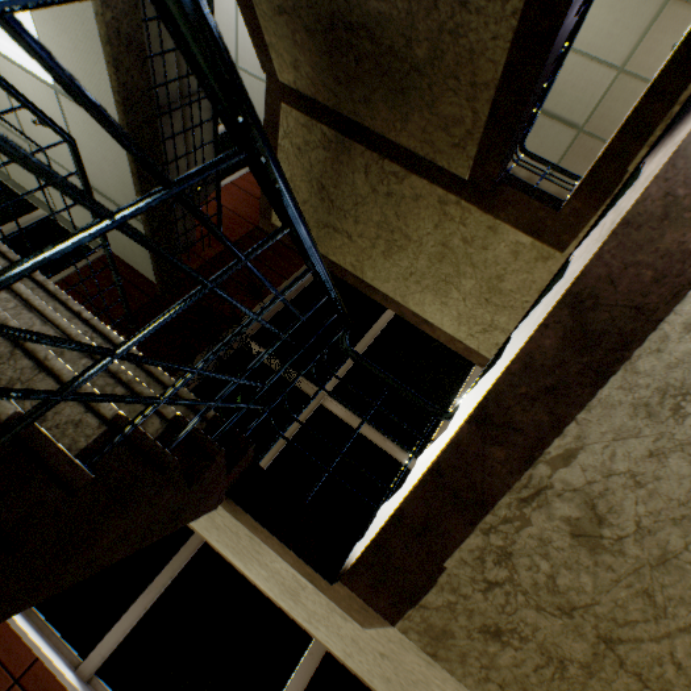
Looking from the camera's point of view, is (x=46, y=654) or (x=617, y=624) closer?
(x=617, y=624)

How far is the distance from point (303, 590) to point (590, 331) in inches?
77.6

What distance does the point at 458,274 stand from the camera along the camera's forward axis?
474 centimetres

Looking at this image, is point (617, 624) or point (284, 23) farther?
point (284, 23)

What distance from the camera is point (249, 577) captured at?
346 cm

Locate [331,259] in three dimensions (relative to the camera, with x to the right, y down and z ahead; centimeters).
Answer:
(-21, -118, 572)

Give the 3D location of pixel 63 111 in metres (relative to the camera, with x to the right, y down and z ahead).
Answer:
(-2.70, -2.25, 3.86)

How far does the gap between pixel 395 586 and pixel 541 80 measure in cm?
303

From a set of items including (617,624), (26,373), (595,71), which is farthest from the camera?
(595,71)

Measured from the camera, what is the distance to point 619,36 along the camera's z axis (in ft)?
22.0

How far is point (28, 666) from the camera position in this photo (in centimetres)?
300

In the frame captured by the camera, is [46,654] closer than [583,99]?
Yes

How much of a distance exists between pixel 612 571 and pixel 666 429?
0.46 m

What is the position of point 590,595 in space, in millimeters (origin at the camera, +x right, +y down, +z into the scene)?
(735, 754, 1327)

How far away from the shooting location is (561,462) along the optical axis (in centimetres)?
127

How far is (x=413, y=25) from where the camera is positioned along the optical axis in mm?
2778

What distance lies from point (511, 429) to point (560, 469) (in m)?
0.17

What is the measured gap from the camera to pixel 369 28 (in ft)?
9.90

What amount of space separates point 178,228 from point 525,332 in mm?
4737

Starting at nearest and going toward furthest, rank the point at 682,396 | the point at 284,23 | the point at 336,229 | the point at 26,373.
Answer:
the point at 682,396
the point at 26,373
the point at 284,23
the point at 336,229

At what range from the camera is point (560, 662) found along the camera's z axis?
1.41 meters

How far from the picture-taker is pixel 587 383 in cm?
120

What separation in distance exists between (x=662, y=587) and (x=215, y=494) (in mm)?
1526
